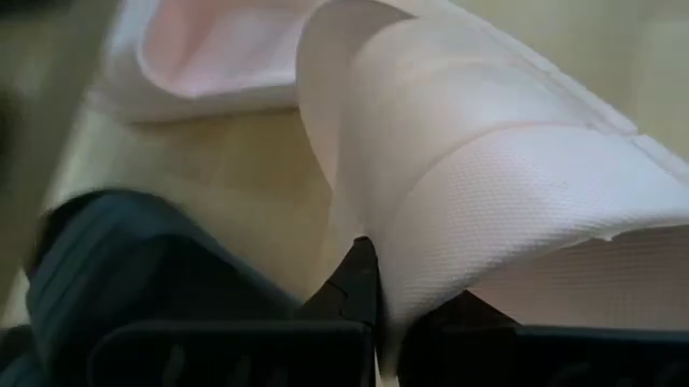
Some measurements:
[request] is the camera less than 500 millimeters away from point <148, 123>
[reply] Yes.
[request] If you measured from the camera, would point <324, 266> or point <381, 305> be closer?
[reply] Point <381, 305>.
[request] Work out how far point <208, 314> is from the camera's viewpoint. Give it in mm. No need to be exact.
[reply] Approx. 194 millimeters.
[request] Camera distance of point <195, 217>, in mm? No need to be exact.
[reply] Approx. 240 millimeters.
